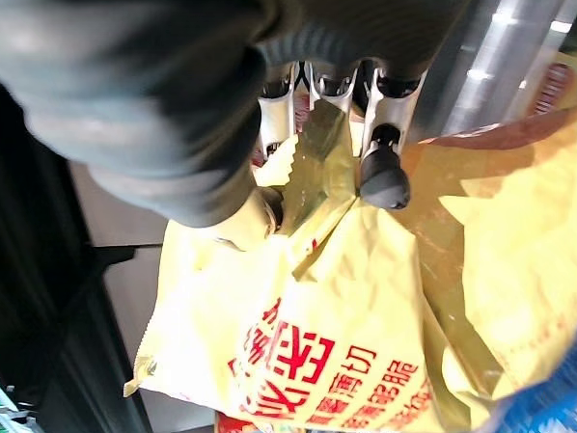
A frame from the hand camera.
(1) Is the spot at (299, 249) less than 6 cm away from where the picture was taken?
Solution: No.
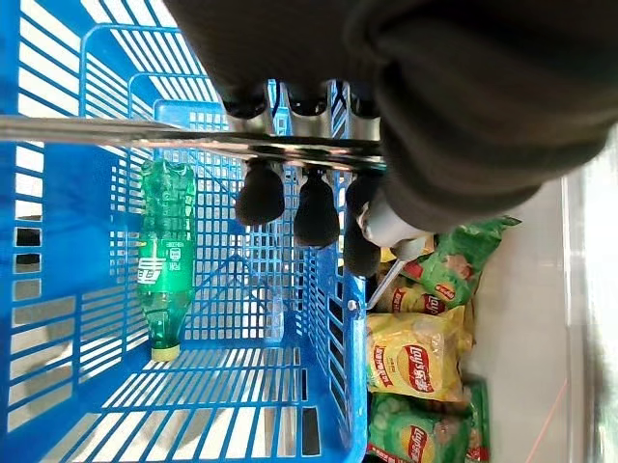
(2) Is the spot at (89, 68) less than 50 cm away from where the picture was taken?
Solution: Yes.
